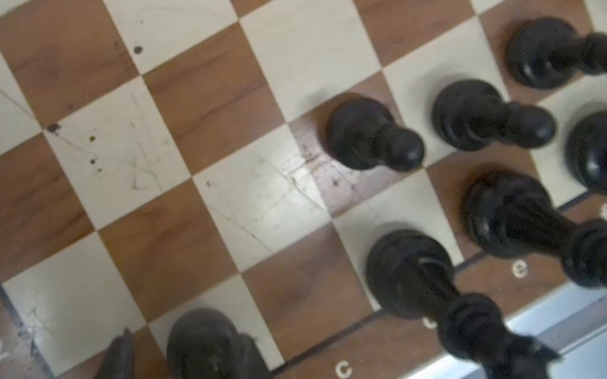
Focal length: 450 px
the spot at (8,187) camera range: 0.092 m.
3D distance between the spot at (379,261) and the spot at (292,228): 0.021 m.
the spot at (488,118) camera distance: 0.109 m.
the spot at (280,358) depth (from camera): 0.123 m.
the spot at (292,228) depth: 0.115 m.
